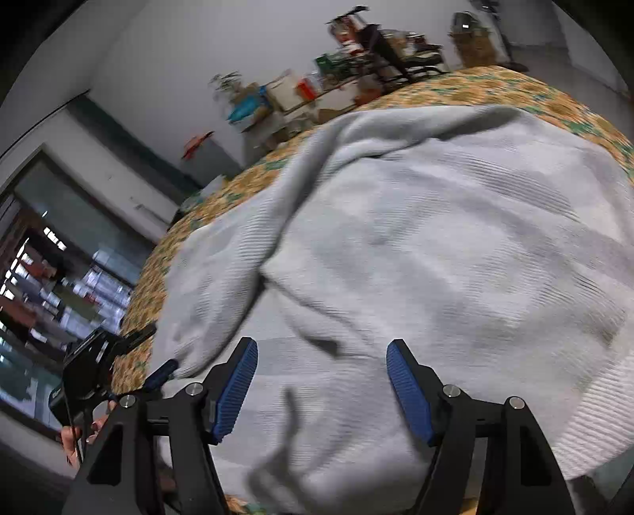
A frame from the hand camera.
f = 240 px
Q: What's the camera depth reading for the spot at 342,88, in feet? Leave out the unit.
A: 5.4
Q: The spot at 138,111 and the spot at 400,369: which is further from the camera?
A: spot at 138,111
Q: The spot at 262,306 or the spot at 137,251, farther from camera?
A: spot at 137,251
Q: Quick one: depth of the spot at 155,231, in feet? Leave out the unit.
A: 7.4
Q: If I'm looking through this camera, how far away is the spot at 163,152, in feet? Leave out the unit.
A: 7.4
